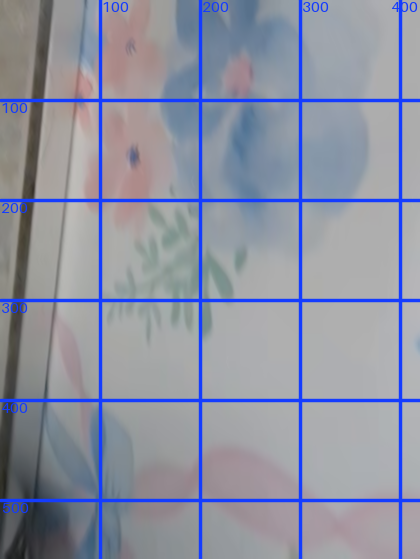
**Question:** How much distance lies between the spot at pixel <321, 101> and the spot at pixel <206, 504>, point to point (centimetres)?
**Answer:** Approx. 22.3 cm.

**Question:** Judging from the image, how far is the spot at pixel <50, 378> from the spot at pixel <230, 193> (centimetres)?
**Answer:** Approx. 23.8 cm.

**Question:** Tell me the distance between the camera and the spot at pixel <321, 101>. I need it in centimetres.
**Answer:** Approx. 24.0 cm.

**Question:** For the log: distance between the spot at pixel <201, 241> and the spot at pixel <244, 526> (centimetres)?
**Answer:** Approx. 13.6 cm.

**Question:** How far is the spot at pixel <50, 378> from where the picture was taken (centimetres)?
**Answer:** Approx. 46.9 cm.

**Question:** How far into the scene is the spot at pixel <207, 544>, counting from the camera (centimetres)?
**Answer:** Approx. 35.9 cm.

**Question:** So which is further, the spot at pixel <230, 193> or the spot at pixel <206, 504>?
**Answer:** The spot at pixel <206, 504>.

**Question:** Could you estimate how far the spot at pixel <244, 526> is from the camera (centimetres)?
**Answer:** Approx. 33.3 cm.

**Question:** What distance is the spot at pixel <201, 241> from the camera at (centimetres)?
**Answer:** Approx. 31.8 cm.

